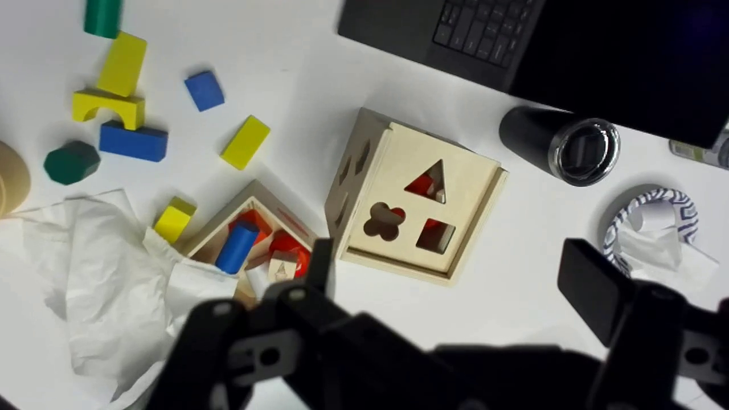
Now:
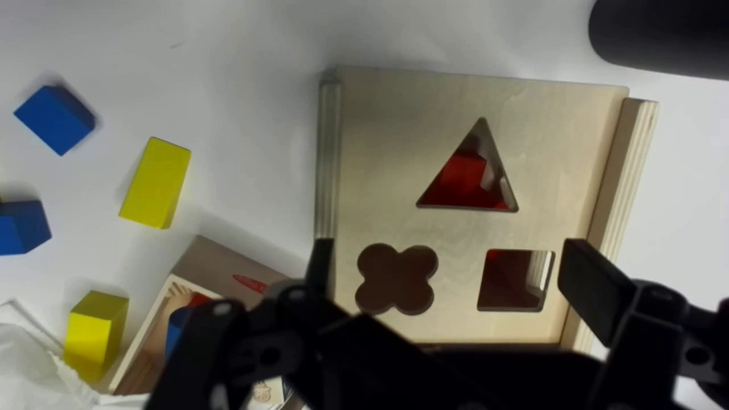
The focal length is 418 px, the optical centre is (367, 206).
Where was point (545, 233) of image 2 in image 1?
[453, 217]
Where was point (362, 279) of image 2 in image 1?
[370, 217]
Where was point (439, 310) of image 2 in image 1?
[398, 242]
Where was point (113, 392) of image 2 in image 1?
[190, 257]
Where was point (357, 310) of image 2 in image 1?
[364, 230]
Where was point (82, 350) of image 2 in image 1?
[166, 231]
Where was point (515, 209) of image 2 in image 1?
[444, 203]
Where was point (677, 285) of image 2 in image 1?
[516, 282]
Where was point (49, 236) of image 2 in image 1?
[164, 155]
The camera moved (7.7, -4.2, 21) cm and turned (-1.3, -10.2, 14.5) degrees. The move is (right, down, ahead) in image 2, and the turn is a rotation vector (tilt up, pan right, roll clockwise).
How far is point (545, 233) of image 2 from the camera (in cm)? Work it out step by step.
Match in image 1: (453, 217)
Lens distortion: small
Corrected for the turn = (453, 217) rotated by (1.3, 10.2, -14.5) degrees = (532, 175)
Disparity in y = 175 - 233 = -58 px
Pixels from centre = 175 - 206 = -31 px
Depth = (focal length × move down - pixels from centre × move ahead) / disparity = (418 × (-4.2) - (-31) × 21) / (-58) = (-1755.6 - (-651)) / (-58) = -1104.6 / (-58) = 19.0 cm
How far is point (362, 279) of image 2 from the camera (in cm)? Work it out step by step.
Match in image 1: (370, 217)
Lens distortion: small
Corrected for the turn = (370, 217) rotated by (1.3, 10.2, -14.5) degrees = (446, 197)
Disparity in x = 446 - 362 = 84 px
Pixels from centre = 446 - 367 = 79 px
Depth = (focal length × move right - pixels from centre × move ahead) / disparity = (418 × 7.7 - 79 × 21) / 84 = (3218.6 - 1659) / 84 = 1559.6 / 84 = 18.6 cm
